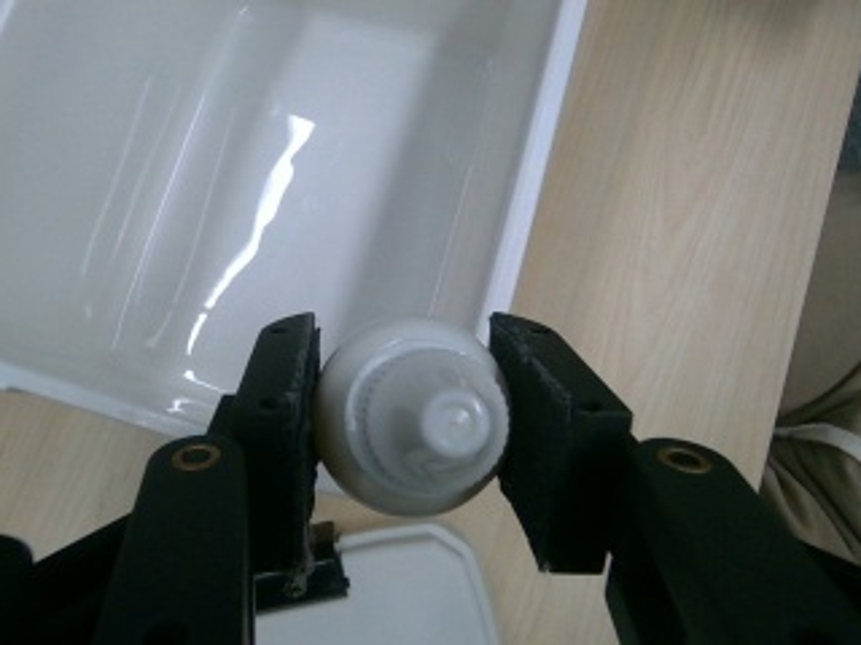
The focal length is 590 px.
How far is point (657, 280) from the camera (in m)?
0.288
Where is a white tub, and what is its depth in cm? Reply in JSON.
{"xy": [211, 167], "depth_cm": 30.8}
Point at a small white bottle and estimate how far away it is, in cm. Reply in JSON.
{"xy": [410, 409], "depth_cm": 8.2}
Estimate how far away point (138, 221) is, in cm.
30.0
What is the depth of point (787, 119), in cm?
30.2
